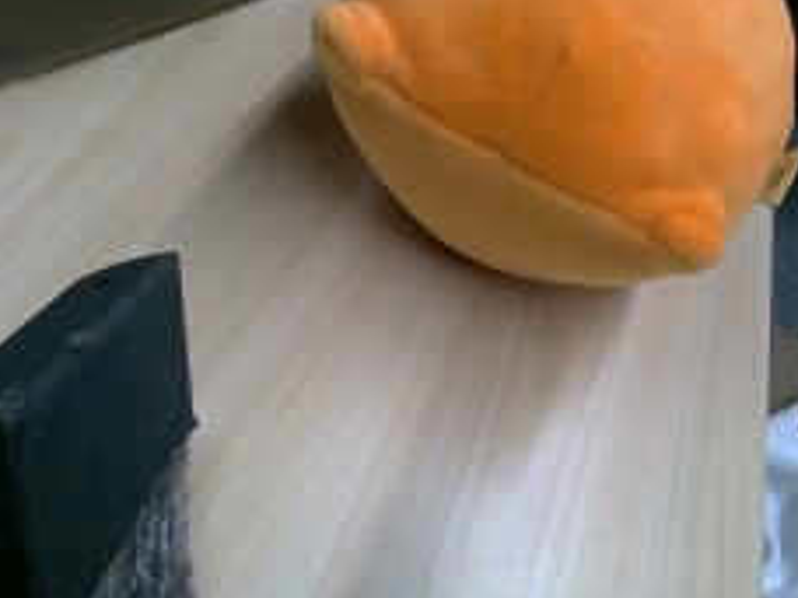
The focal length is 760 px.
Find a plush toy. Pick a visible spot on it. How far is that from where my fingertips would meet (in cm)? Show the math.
Where the fingertips would meet: at (494, 291), depth ~ 11.4 cm
Plush toy: at (558, 43), depth ~ 16.8 cm
Ahead = object depth - fingertip depth = 16.8 - 11.4 = 5.4 cm
Right of the fingertips ~ 1.9 cm
Down from the fingertips ~ -5.1 cm
Distance = sqrt(ahead**2 + right**2 + down**2) = sqrt(5.4**2 + 1.9**2 + (-5.1)**2) = 7.7 cm
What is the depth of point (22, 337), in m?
0.073
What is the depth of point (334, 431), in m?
0.186
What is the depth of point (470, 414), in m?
0.201
